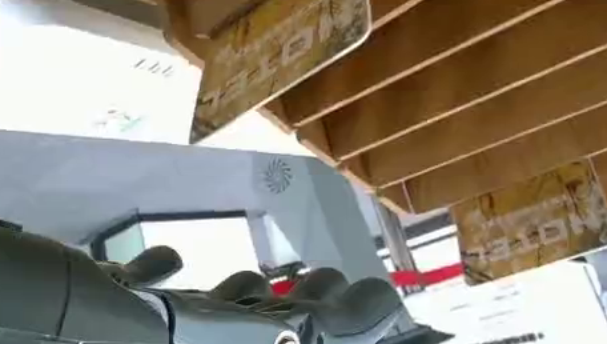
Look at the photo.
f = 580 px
In camera coordinates, point x=431, y=59 has a depth of 177 millimetres.
By my estimate, point x=192, y=10 is 169 millimetres from the camera.
Straight-line distance, point x=242, y=80 to point x=430, y=26: 68 millimetres.
The camera sees point x=463, y=168 at a depth of 244 millimetres.
The z-distance from the camera to point x=242, y=80 is 141 millimetres.
Along the camera's viewing axis, point x=469, y=51 is 196 millimetres out.
Measured from the camera, point x=470, y=239 sits behind point x=430, y=26 by 61 millimetres.
The distance separating point x=192, y=10 and point x=469, y=51 is roughly 93 millimetres.
